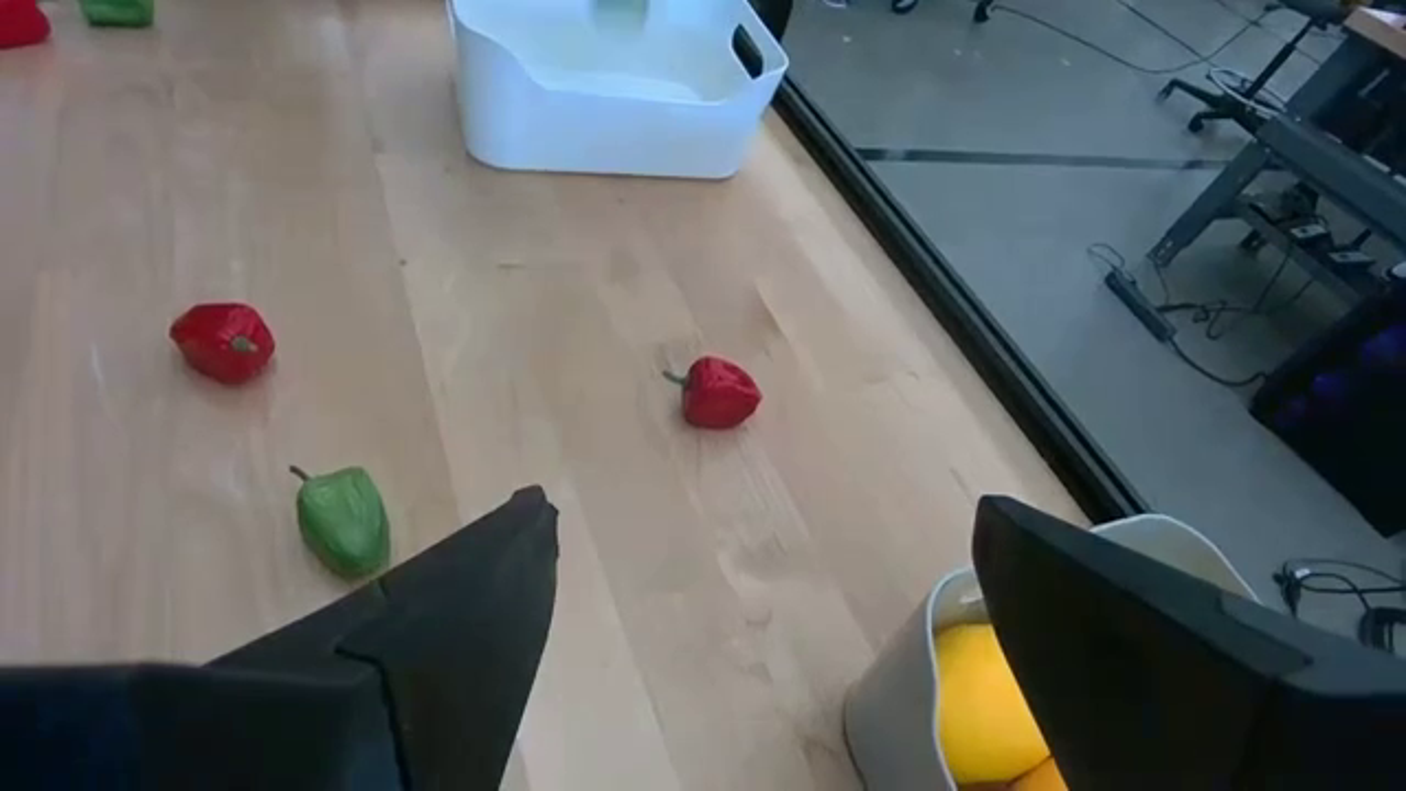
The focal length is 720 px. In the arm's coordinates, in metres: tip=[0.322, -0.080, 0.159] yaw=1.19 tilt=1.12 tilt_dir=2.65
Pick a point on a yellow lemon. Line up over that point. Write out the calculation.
Yellow lemon: at (989, 732)
Going straight down, the gripper lands: below the picture
Gap right in the picture: about 0.109 m
Gap up in the picture: about 0.015 m
Picture right, in the arm's axes = (cos(yaw), sin(yaw)) = (cos(1.19), sin(1.19)) = (0.372, 0.928)
Picture up, in the arm's axes = (-sin(yaw), cos(yaw)) = (-0.928, 0.372)
Move = gap right * picture right + gap up * picture up = 0.109 * (0.372, 0.928) + 0.015 * (-0.928, 0.372) = (0.027, 0.107) m
Goal = tip + move = (0.322, -0.080) + (0.027, 0.107) = (0.349, 0.027) m
Distance to move = sqrt(0.027^2 + 0.107^2) = 0.110 m
Lined up before moving (within 0.02 m)? 0.110 >= 0.02, so no
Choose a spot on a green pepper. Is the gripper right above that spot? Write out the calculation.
Green pepper: at (343, 526)
Going straight down, the gripper lands: below the picture
Gap right in the picture: about -0.105 m
Gap up in the picture: about 0.071 m
Picture right, in the arm's axes = (cos(yaw), sin(yaw)) = (cos(1.19), sin(1.19)) = (0.372, 0.928)
Picture up, in the arm's axes = (-sin(yaw), cos(yaw)) = (-0.928, 0.372)
Move = gap right * picture right + gap up * picture up = -0.105 * (0.372, 0.928) + 0.071 * (-0.928, 0.372) = (-0.105, -0.071) m
Goal = tip + move = (0.322, -0.080) + (-0.105, -0.071) = (0.217, -0.151) m
Distance to move = sqrt((-0.105)^2 + (-0.071)^2) = 0.127 m
Lined up (within 0.02 m)? 0.127 >= 0.02, so no
